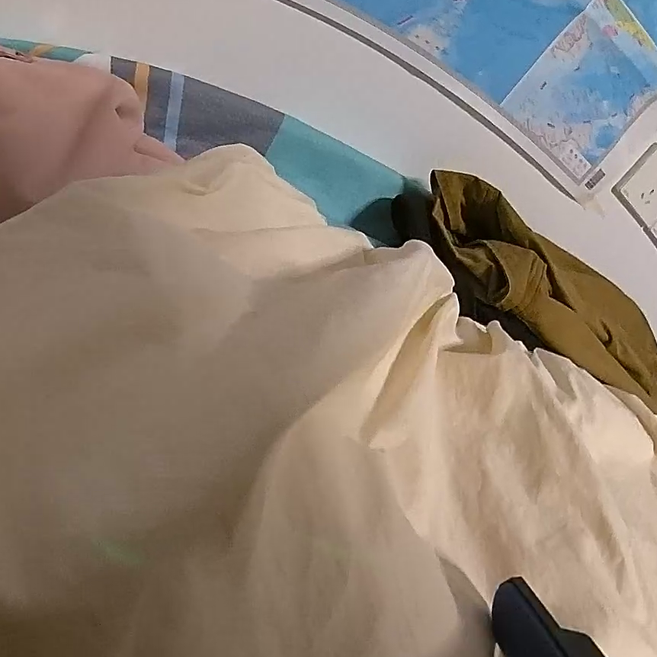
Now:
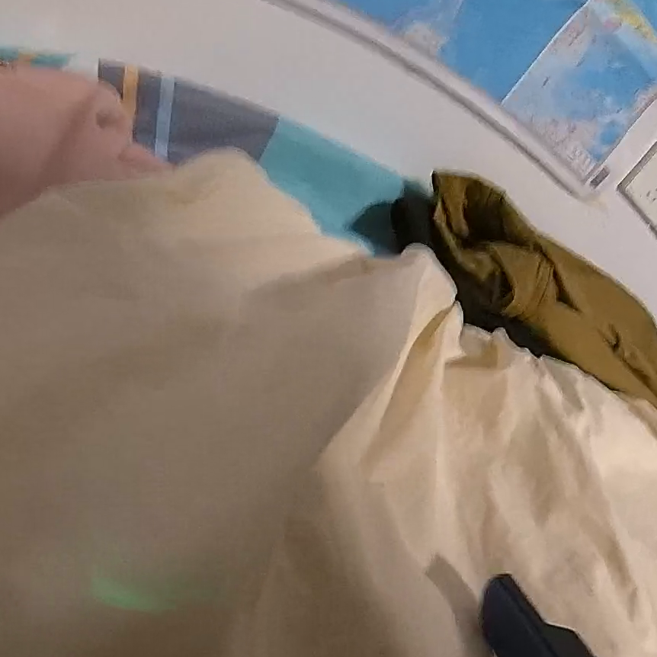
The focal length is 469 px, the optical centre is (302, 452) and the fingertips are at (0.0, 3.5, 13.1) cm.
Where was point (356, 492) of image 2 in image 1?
[345, 452]
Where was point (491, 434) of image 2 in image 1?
[485, 413]
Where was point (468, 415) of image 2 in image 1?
[464, 395]
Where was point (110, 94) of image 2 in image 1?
[126, 87]
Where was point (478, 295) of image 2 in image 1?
[474, 288]
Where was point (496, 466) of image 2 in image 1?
[490, 441]
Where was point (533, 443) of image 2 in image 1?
[525, 423]
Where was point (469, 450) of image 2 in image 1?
[466, 426]
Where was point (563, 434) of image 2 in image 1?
[555, 416]
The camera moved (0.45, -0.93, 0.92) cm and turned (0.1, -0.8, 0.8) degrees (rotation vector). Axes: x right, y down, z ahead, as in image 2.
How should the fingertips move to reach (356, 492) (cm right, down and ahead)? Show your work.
Match in image 1: (345, 452)
Lens distortion: small
Corrected for the turn = (345, 452) rotated by (-0.1, 0.8, -0.8) degrees = (352, 452)
Disparity in y = 452 - 492 = -40 px
Pixels from centre = 452 - 452 = 0 px
Depth = (focal length * move down - pixels from centre * move ahead) / disparity = (469 * (-0.93) - 0 * 0.92) / (-40) = (-436.17 - 0) / (-40) = -436.17 / (-40) = 10.9 cm
Right of the camera = (x - centre x) * depth / focal length = (356 - 302) * 10.9 / 469 = 1.3 cm
Down from the camera = (y - centre y) * depth / focal length = (492 - 452) * 10.9 / 469 = 0.9 cm
Offset = (right, down, depth) - fingertips = (1.3, 0.9, 10.9) - (0.0, 3.5, 13.1) = (1.3, -2.6, -2.2) cm
Would closing now pinch that exact spot? no
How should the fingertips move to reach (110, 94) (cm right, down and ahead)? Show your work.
Match in image 1: (126, 87)
Lens distortion: too large to triangulate
Estimated depth ~ 16.8 cm
Right of the camera ~ -9.6 cm
Down from the camera ~ -17.9 cm
Offset = (right, down, depth) - fingertips = (-9.6, -17.9, 16.8) - (0.0, 3.5, 13.1) = (-9.6, -21.4, 3.7) cm
Would closing now pinch that exact spot? no
